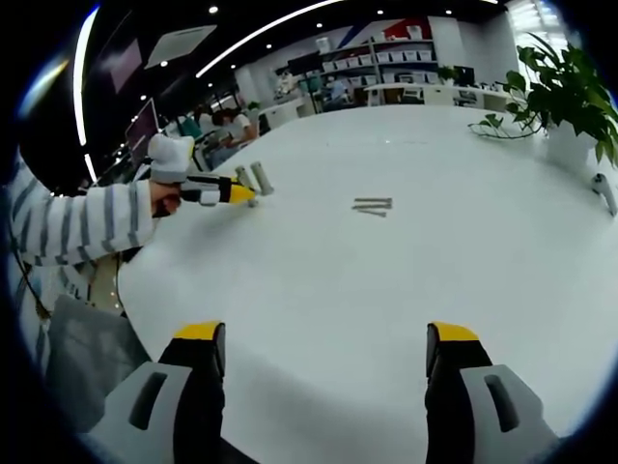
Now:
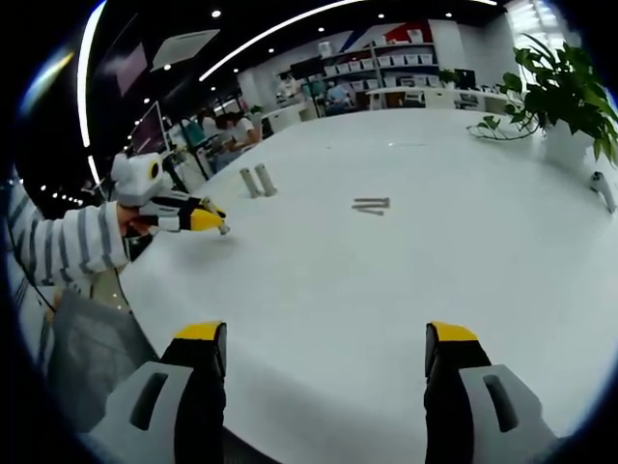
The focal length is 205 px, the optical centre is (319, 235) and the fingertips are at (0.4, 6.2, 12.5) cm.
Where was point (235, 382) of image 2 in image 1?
[234, 379]
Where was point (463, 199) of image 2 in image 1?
[467, 200]
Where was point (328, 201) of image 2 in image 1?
[327, 201]
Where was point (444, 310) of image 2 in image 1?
[446, 309]
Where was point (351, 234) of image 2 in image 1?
[352, 236]
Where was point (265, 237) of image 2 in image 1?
[262, 238]
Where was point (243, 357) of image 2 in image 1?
[243, 354]
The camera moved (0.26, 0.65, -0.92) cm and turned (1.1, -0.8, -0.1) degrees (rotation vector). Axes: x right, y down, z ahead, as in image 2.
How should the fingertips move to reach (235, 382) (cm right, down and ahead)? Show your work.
Match in image 1: (234, 379)
Lens distortion: too large to triangulate
Estimated depth ≈ 13.9 cm
Right of the camera ≈ -7.6 cm
Down from the camera ≈ 13.3 cm
Offset = (right, down, depth) − fingertips = (-7.6, 13.3, 13.9) − (0.4, 6.2, 12.5) = (-8.0, 7.1, 1.4) cm
If I closed now, would that point be between the fingertips? no
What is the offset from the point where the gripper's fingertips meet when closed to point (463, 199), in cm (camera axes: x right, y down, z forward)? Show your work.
Match in image 1: (467, 200)
Lens distortion: too large to triangulate
Estimated depth ≈ 23.3 cm
Right of the camera ≈ 20.4 cm
Down from the camera ≈ -5.1 cm
Offset = (right, down, depth) − fingertips = (20.4, -5.1, 23.3) − (0.4, 6.2, 12.5) = (20.0, -11.3, 10.8) cm
If I closed now, would that point be between the fingertips? no
